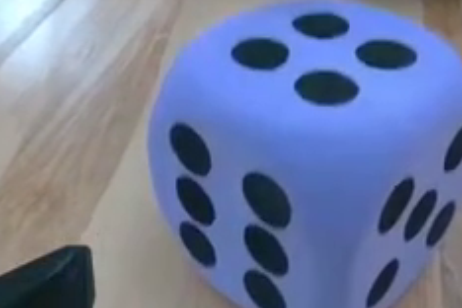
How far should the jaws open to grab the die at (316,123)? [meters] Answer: 0.095 meters
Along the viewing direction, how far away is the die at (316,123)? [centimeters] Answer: 15.5 centimeters
